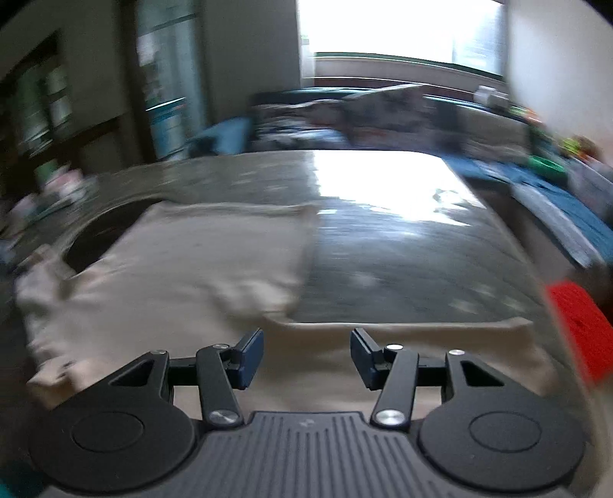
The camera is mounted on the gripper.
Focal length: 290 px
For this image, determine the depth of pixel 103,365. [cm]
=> I'd estimate 18 cm.
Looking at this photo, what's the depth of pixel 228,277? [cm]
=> Its depth is about 26 cm.
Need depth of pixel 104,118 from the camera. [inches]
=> 71 in from the camera.
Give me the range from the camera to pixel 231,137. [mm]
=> Approximately 1438 mm.
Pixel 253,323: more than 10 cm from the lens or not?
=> yes
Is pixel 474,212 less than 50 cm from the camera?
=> yes
